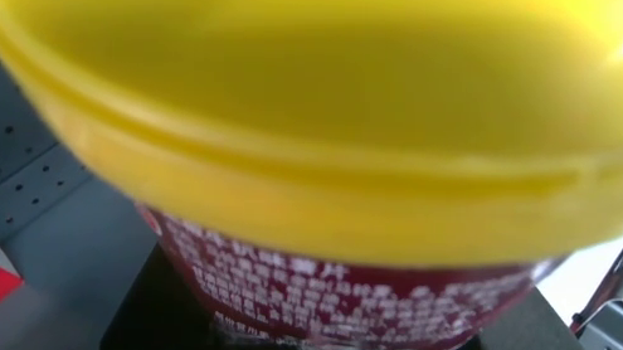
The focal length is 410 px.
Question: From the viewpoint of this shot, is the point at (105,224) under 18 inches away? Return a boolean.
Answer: True

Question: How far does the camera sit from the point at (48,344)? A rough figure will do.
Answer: 12 inches

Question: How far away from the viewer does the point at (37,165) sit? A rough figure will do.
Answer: 13 inches

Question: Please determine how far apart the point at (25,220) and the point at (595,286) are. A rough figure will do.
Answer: 23 inches

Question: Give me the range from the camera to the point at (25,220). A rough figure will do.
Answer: 13 inches

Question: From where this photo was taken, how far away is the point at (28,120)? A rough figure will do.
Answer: 12 inches

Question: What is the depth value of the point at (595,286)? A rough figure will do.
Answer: 18 inches

